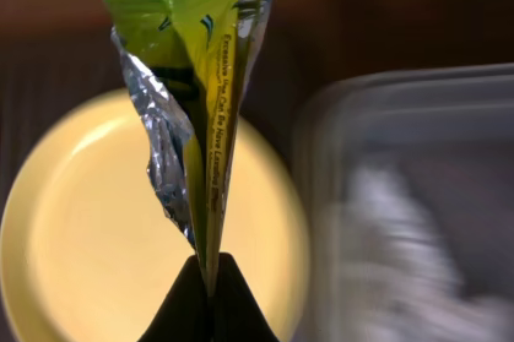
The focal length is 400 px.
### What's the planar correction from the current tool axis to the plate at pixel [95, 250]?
Left: 6.9 centimetres; down: 9.2 centimetres

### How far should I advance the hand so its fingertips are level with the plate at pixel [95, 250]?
12.4 centimetres

